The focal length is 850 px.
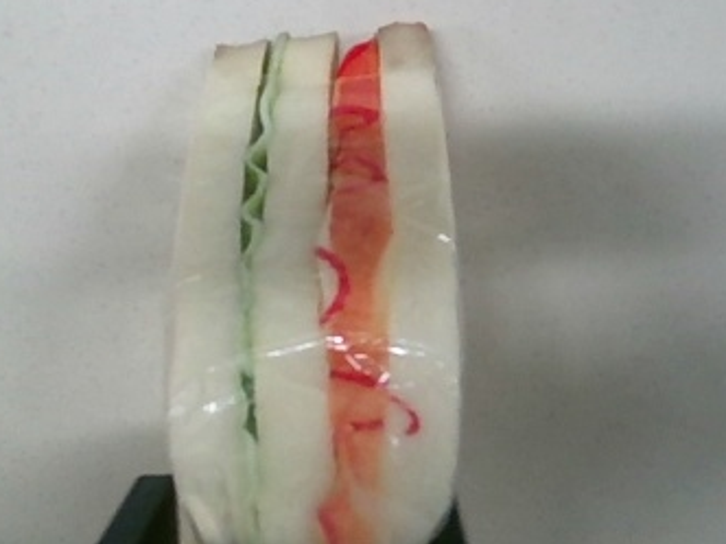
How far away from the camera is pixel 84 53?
18.5 cm

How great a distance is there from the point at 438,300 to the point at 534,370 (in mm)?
81

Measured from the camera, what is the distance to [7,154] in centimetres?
19.0

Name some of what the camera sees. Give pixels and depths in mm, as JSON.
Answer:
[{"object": "sandwich", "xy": [311, 365], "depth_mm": 129}]

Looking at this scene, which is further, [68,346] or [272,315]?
[68,346]

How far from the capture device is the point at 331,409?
128 mm

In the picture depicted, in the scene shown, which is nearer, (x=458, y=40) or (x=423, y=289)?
(x=423, y=289)

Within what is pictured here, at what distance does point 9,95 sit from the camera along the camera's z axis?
18.7 cm

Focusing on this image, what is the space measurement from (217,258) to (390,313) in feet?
0.099

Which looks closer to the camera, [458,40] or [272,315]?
[272,315]

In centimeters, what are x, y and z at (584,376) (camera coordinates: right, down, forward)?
(5.3, 2.5, 20.5)

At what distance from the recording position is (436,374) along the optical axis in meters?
0.128

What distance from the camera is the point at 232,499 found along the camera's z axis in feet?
0.423

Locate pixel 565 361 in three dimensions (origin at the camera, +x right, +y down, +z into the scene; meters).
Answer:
(0.048, 0.021, 0.204)

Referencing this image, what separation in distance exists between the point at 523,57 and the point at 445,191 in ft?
0.192

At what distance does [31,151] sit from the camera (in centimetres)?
19.0

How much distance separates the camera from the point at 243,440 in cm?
12.9

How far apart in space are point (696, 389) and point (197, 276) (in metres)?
0.130
